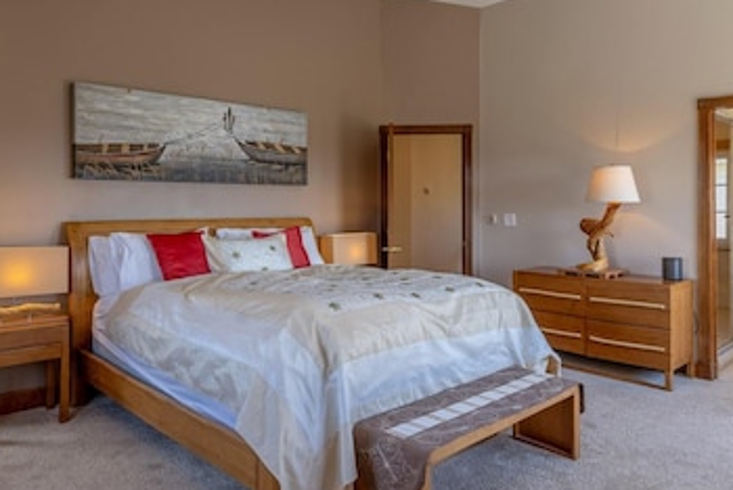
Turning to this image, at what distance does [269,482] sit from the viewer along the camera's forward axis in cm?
227

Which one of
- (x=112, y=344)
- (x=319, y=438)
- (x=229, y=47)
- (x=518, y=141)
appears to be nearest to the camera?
(x=319, y=438)

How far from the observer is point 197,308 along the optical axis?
9.88 ft

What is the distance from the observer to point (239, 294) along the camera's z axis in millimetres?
3099

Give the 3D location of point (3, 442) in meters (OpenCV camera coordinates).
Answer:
(-1.97, 1.07, 3.23)

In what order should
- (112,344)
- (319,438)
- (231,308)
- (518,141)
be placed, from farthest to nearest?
1. (518,141)
2. (112,344)
3. (231,308)
4. (319,438)

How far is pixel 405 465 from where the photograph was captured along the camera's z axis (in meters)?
2.30

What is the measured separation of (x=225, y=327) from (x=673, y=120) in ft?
12.9

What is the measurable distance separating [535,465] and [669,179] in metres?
2.85

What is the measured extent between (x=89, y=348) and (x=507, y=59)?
434cm

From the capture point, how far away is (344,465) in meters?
2.39

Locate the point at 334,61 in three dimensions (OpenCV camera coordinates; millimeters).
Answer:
(-308, -1667, 5465)

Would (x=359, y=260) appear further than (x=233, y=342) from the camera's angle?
Yes

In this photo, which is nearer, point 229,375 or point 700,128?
point 229,375

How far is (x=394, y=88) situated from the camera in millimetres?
5908

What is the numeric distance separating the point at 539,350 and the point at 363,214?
264 cm

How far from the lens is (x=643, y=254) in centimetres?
513

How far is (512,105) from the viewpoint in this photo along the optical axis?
575 cm

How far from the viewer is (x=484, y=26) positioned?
5.88 meters

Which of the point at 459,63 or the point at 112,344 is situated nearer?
the point at 112,344

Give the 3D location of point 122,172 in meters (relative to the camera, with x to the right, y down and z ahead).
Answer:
(-1.73, -0.51, 4.17)

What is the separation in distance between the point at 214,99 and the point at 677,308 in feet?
12.1

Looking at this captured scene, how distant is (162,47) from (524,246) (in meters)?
3.57
